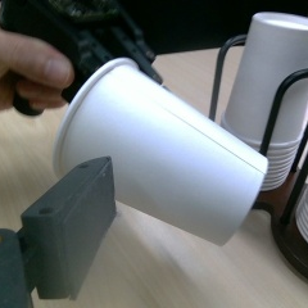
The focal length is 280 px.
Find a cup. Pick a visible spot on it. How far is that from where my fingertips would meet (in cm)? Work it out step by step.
Where the fingertips would meet: at (219, 170), depth: about 11.2 cm
Cup: at (163, 160), depth: about 13.4 cm
Ahead = object depth - fingertip depth = 13.4 - 11.2 = 2.2 cm
Right of the fingertips: about -2.5 cm
Down from the fingertips: about -0.4 cm
Distance = sqrt(ahead^2 + right^2 + down^2) = sqrt(2.2^2 + (-2.5)^2 + (-0.4)^2) = 3.4 cm
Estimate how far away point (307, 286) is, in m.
0.20
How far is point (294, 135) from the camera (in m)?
0.23
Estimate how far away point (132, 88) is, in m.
0.14
